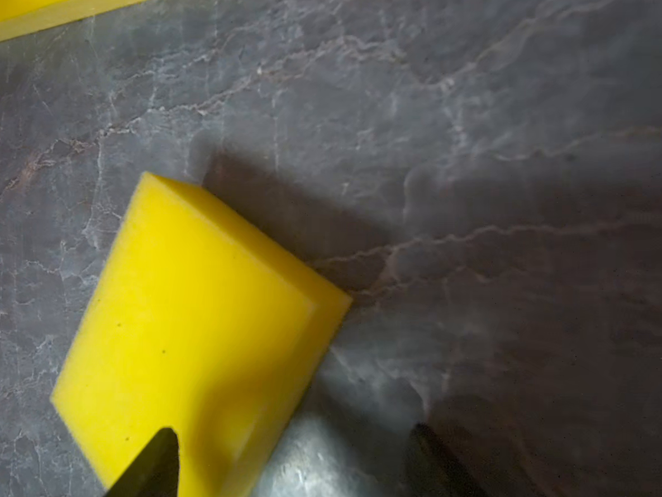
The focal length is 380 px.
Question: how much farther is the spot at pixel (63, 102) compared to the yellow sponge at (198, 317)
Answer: The spot at pixel (63, 102) is farther by 72 millimetres.

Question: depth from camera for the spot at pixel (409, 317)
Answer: Close to 104 millimetres.

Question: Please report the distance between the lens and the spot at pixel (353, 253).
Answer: The depth is 111 millimetres.

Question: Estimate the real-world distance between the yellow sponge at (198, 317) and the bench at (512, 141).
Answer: 90 millimetres or so.

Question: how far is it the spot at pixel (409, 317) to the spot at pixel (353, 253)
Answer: My estimate is 22 millimetres.

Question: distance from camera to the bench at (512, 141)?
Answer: It's 97 millimetres away.

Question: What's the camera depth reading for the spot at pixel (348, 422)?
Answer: Somewhere near 109 millimetres.

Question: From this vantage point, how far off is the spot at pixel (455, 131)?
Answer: Somewhere near 102 millimetres.

